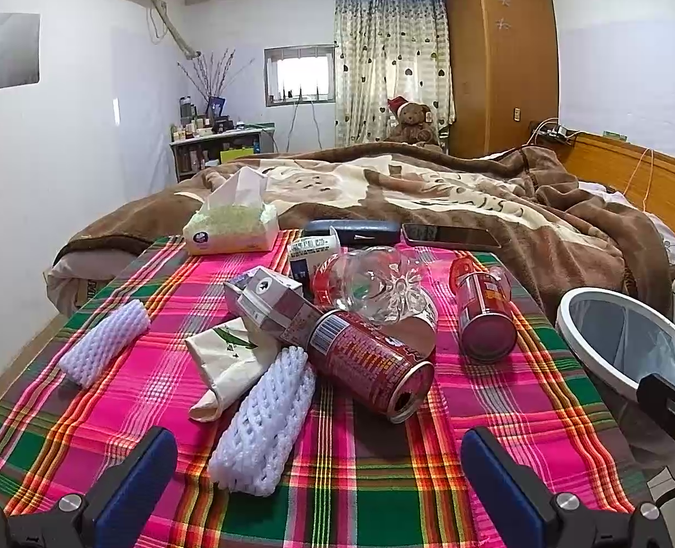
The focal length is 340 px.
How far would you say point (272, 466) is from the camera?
166 mm

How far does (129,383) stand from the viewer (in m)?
0.247

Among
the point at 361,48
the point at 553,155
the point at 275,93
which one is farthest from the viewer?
the point at 275,93

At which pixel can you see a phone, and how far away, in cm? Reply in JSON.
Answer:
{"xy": [449, 234], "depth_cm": 54.3}

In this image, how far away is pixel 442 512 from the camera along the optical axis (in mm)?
151

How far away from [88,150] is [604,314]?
2.063 m

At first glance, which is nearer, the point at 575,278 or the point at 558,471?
the point at 558,471

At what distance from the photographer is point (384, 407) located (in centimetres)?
19.9

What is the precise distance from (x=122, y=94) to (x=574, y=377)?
234.2 cm

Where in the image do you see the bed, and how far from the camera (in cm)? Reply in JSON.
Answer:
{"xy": [435, 190], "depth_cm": 108.0}

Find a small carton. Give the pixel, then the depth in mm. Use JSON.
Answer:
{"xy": [268, 301], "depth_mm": 245}

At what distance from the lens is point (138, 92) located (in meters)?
1.742

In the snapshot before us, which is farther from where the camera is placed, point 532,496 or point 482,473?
point 482,473

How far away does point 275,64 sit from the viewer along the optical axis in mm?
2470

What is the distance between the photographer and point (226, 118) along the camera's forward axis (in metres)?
2.485

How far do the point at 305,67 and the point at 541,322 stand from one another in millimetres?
2858

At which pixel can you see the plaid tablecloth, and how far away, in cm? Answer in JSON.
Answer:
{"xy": [358, 524], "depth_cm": 14.7}

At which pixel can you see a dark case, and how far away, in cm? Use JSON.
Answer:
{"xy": [351, 229], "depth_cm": 51.4}

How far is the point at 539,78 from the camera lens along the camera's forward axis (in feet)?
5.581

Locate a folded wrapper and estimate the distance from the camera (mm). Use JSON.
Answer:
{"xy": [230, 354], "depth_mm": 224}

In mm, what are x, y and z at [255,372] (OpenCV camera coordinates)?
(-57, 68, 226)

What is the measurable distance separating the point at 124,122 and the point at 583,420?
91.56 inches

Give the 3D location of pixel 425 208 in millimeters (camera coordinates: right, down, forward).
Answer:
(219, -170, 837)
